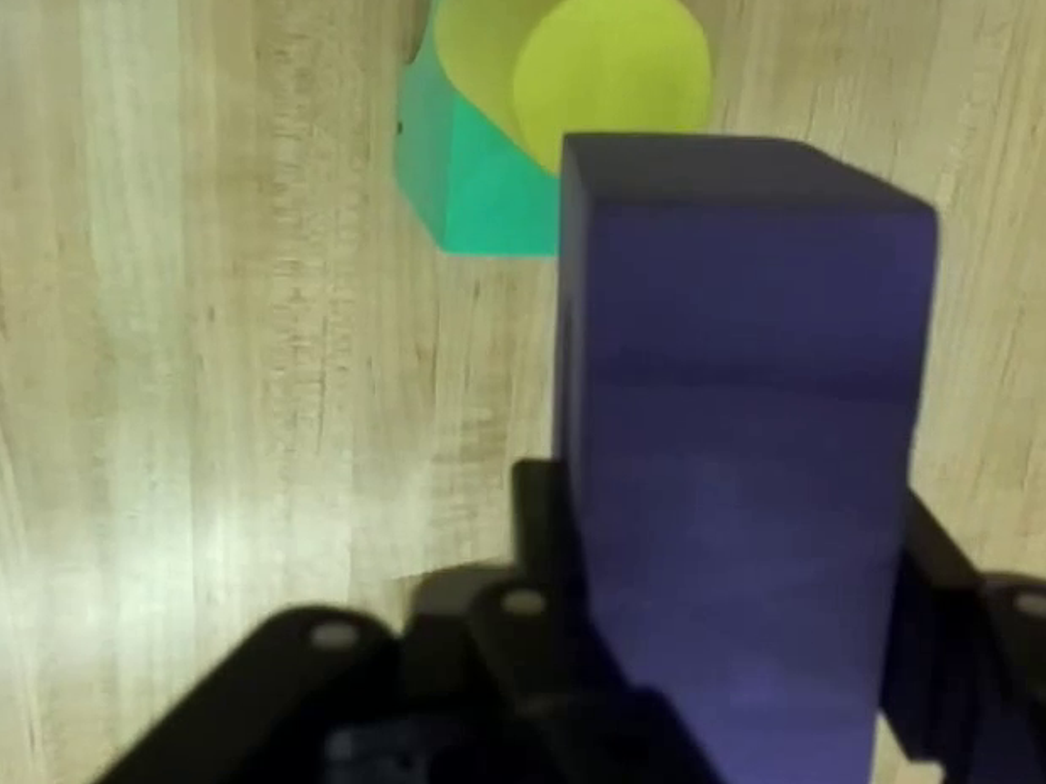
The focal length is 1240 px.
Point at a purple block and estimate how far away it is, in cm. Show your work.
Location: (746, 254)
Endpoints: (570, 475), (906, 484)
Apparent size = √((906 - 570)² + (484 - 475)²) = 336 px
Real size ≈ 3.9 cm
Distance = focal length · real size / apparent size = 1240 · 3.9 / 336 = 14.4 cm
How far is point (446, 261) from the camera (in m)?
0.399
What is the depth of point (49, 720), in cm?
43.5
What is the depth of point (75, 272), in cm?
37.4
